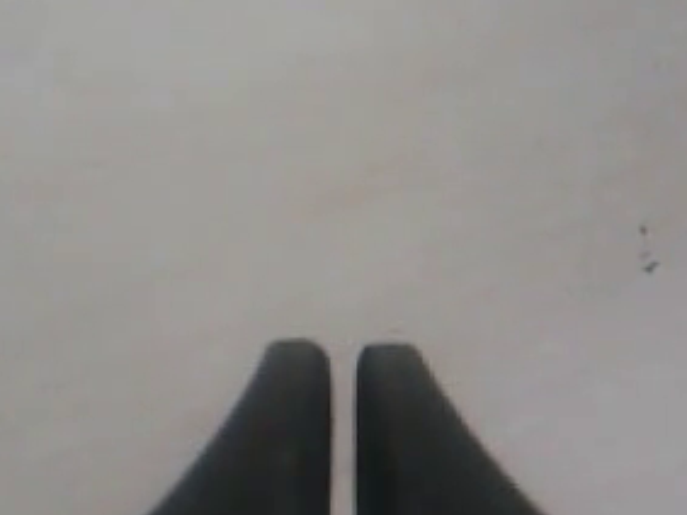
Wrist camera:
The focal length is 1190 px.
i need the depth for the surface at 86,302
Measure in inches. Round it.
10 in
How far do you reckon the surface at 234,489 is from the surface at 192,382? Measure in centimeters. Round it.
18 cm
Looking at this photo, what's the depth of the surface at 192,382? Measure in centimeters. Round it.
26 cm
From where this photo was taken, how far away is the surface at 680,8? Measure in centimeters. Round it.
29 cm
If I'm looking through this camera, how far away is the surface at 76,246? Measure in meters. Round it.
0.26 m
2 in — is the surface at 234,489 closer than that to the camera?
no
